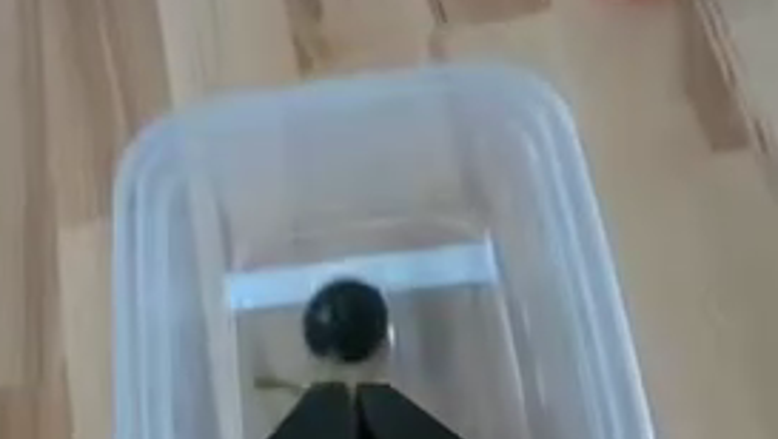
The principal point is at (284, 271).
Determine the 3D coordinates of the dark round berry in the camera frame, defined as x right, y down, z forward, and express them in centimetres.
1.9, 1.2, 26.2
